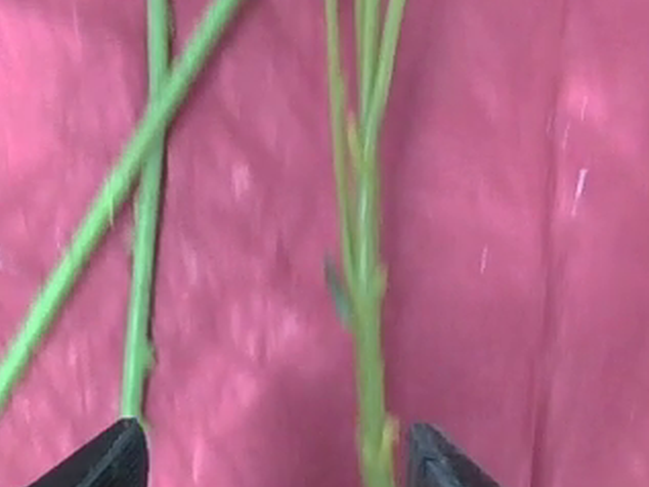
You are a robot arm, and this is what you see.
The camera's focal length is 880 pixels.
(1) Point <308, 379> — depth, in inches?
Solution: 8.2 inches.
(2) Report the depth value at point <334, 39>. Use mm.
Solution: The camera is 218 millimetres from point <334, 39>.
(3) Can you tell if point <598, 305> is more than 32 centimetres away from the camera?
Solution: No
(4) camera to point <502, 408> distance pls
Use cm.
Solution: Close to 21.0 centimetres.
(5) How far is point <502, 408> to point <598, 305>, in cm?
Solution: The distance is about 3.4 centimetres.
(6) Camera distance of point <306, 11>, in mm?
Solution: 219 millimetres or so.
